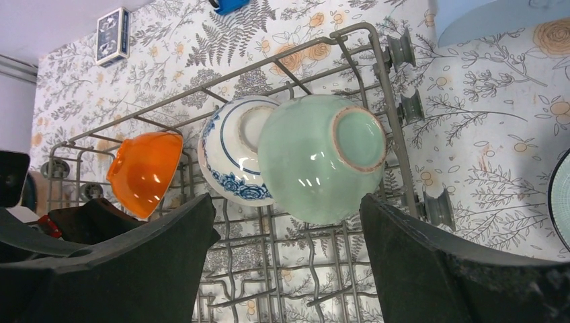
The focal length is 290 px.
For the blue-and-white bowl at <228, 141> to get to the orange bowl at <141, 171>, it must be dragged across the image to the left.
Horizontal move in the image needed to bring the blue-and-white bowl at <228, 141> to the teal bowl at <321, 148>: right.
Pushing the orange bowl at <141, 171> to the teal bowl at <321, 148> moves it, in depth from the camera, closer
